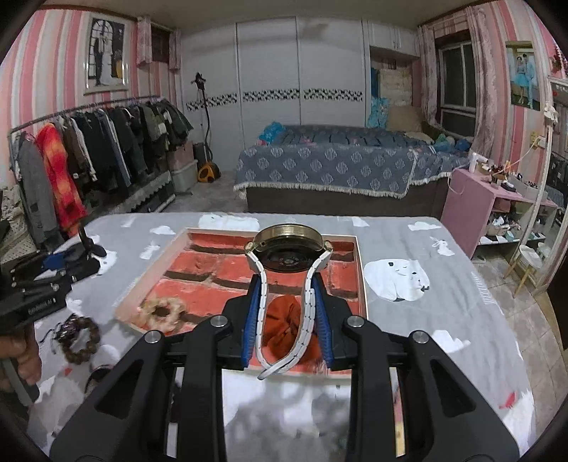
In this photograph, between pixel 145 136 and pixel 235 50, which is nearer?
pixel 145 136

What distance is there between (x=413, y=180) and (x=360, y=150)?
0.475 metres

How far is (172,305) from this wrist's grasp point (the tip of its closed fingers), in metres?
0.210

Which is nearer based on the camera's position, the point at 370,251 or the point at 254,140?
the point at 370,251

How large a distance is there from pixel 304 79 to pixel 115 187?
9.378 feet

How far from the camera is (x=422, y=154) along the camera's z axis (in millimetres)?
1332

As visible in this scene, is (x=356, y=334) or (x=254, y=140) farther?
(x=254, y=140)

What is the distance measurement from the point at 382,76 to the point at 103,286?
3885mm

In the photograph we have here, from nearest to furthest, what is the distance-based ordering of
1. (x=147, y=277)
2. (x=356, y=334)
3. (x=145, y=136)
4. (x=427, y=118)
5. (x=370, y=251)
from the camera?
(x=356, y=334) < (x=147, y=277) < (x=370, y=251) < (x=145, y=136) < (x=427, y=118)

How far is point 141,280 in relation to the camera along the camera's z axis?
11.36 inches

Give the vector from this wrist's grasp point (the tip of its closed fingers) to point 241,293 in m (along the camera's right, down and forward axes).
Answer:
(-0.062, 0.061, 0.176)

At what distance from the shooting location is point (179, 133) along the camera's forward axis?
218.2 cm

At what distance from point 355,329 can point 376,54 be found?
3.974 metres

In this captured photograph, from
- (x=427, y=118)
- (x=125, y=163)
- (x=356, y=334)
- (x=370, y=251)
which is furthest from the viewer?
(x=427, y=118)

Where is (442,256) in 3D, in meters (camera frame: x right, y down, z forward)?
(0.293, 0.056, 0.324)

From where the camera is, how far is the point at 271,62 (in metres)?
2.624

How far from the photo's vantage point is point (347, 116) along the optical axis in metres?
2.973

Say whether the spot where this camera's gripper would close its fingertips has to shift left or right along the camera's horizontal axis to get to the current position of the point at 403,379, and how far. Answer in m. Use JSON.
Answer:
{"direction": "right", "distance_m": 0.039}

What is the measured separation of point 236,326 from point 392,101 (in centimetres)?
381.4

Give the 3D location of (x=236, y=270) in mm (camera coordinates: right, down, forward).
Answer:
(-77, 73, 350)

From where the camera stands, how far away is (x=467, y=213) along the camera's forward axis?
1.189 metres

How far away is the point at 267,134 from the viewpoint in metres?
2.513

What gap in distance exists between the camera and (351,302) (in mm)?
275

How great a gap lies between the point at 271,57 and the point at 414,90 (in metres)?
2.337

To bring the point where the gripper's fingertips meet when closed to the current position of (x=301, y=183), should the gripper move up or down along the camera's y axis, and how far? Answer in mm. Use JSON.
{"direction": "up", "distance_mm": 329}

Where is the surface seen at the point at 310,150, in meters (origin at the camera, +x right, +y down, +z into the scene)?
(0.175, -0.503, 1.388)

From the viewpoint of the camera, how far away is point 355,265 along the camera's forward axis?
13.19 inches
